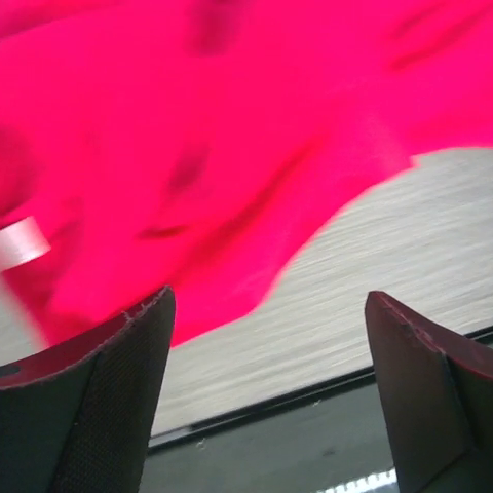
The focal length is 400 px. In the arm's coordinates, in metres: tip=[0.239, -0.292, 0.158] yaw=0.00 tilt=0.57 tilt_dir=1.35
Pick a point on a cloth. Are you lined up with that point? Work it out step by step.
Cloth: pixel (173, 143)
Where the gripper would land: (248, 211)
Error right in the image ≈ -0.047 m
Error up in the image ≈ 0.046 m
Image right, in the arm's axes = (cos(yaw), sin(yaw)) = (cos(0.00), sin(0.00)) = (1.000, 0.000)
Image up, in the arm's axes = (-sin(yaw), cos(yaw)) = (0.000, 1.000)
Move = error right · image right + error up · image up = -0.047 · (1.000, 0.000) + 0.046 · (0.000, 1.000) = (-0.047, 0.046) m
New position = tip + move = (0.239, -0.292) + (-0.047, 0.046) = (0.192, -0.246) m
Distance to move = √((-0.047)² + 0.046²) = 0.066 m
Lined up (within 0.02 m)? 0.066 ≥ 0.02, so no
